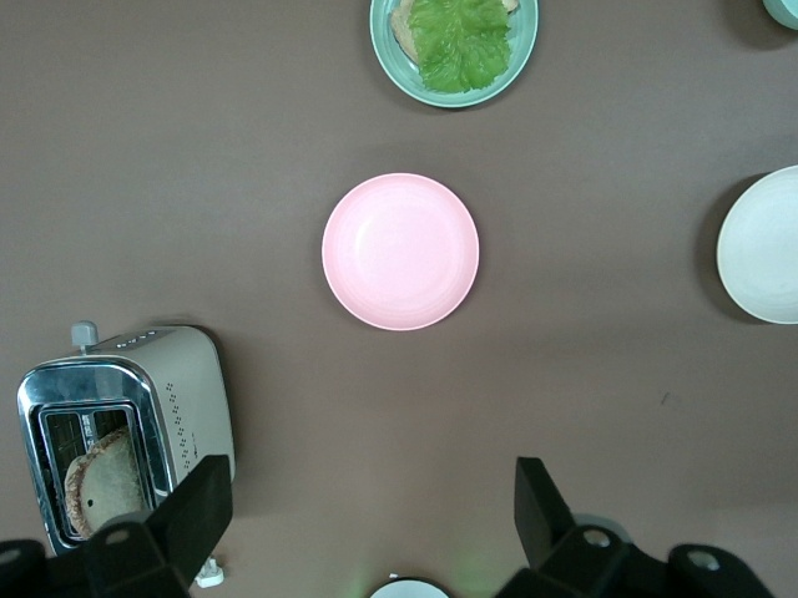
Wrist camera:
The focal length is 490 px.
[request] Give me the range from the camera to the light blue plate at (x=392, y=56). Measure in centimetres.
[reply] 58.8 centimetres.
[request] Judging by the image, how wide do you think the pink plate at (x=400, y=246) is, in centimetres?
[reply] 20.0 centimetres.
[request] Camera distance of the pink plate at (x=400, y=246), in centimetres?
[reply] 63.5 centimetres.
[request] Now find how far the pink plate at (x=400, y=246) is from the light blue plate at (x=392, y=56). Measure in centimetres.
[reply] 23.2 centimetres.
